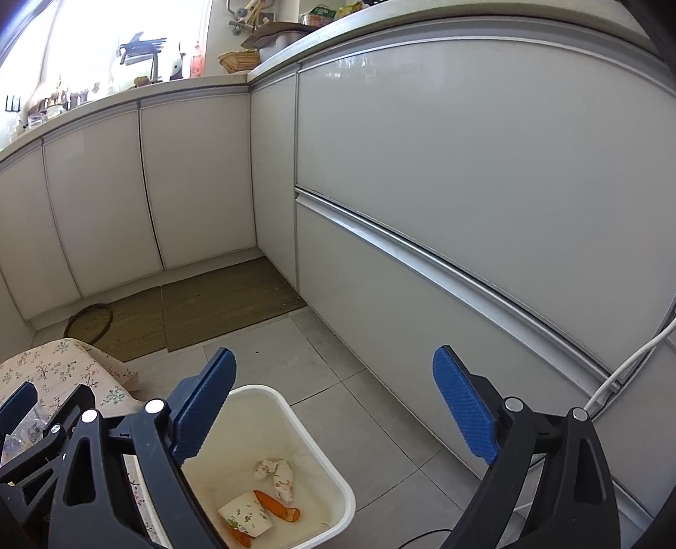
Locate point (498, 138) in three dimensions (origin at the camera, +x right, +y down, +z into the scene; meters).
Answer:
(0.167, -0.142, 0.213)

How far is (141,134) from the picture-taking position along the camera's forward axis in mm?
592

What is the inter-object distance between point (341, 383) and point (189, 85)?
1.01m

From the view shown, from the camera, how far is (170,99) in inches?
23.17

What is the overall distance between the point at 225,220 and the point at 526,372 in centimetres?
99.6

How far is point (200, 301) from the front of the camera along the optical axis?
2.795 feet

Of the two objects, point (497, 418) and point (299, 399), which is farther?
point (299, 399)

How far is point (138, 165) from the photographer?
63.5 cm

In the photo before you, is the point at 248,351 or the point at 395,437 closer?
the point at 395,437

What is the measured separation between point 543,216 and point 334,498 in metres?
0.40

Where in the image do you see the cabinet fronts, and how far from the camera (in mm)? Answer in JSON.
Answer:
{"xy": [469, 167], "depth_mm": 256}

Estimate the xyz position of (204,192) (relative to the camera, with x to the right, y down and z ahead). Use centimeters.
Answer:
(-47.2, -29.3, 82.7)

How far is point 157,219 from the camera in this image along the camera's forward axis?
2.503 ft

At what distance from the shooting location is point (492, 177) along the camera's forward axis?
0.23 m

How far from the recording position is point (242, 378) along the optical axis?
0.61 m

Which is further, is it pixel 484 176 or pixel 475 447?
pixel 484 176

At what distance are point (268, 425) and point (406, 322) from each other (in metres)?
0.27

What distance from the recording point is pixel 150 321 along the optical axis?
737 mm
